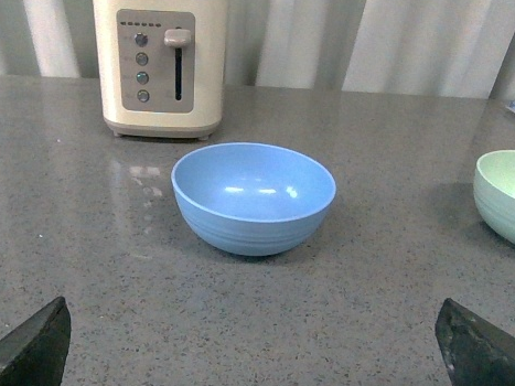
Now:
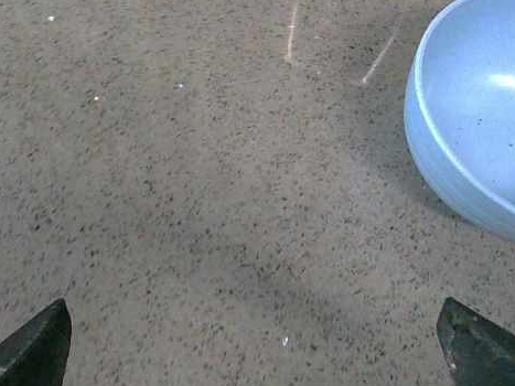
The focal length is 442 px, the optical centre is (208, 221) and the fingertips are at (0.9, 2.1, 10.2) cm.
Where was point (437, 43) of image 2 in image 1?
[182, 176]
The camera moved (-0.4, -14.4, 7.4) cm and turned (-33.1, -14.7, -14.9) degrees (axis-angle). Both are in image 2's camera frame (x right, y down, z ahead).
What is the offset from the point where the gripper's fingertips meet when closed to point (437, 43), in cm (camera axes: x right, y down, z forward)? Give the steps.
In image 1: (182, 176)
Lens distortion: small
Without the rotation = (182, 176) rotated by (33.1, 14.7, 14.9) degrees = (366, -129)
Shift in y = -129 - 43 = -172 px
Pixels from centre = -129 - 221 = -350 px
Depth = (focal length * move down - pixels from centre * move ahead) / shift = (442 * (-14.4) - (-350) * 7.4) / (-172) = (-6364.8 - (-2590)) / (-172) = -3774.8 / (-172) = 21.9 cm
Right of the camera ≈ 11.5 cm
Down from the camera ≈ -8.9 cm
From the fingertips = (right, down, depth) - fingertips = (11.5, -8.9, 21.9) - (0.9, 2.1, 10.2) = (10.6, -11.0, 11.7) cm
If I closed now, would that point be between the fingertips? no
